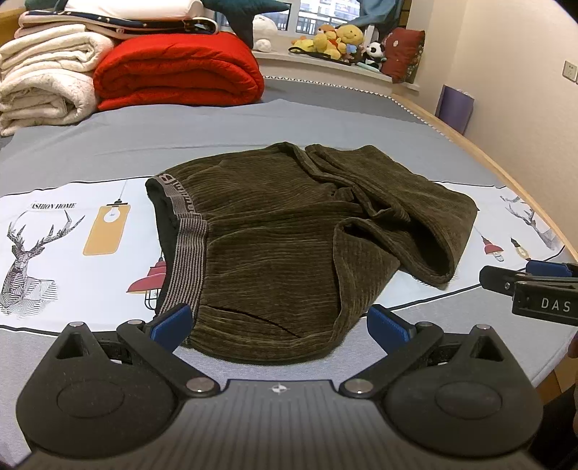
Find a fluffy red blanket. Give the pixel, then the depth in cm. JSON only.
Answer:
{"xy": [177, 72], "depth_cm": 67.4}

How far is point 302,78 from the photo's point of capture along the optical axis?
4.100ft

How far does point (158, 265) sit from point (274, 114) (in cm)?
63.4

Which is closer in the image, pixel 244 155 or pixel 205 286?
pixel 205 286

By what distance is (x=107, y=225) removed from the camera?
1.169ft

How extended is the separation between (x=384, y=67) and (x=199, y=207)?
156.6 centimetres

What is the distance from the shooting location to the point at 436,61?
3.789 ft

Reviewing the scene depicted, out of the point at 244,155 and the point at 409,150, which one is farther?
the point at 409,150

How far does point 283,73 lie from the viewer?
3.992ft

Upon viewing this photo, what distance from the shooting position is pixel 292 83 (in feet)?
3.852

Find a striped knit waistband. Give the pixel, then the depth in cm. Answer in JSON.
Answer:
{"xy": [184, 260], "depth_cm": 30.0}

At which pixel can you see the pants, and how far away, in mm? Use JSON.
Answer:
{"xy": [275, 246], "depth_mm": 350}

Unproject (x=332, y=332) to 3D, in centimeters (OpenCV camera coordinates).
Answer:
(5.5, 9.5, 26.9)

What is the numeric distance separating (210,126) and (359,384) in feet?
2.334

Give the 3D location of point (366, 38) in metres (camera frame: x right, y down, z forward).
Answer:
(0.585, -1.395, 1.391)

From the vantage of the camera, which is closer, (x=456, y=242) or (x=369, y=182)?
(x=456, y=242)

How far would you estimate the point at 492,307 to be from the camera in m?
0.332

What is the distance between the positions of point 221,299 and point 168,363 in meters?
0.219

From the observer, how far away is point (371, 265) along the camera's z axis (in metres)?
0.336

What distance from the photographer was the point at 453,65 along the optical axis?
115.5 cm
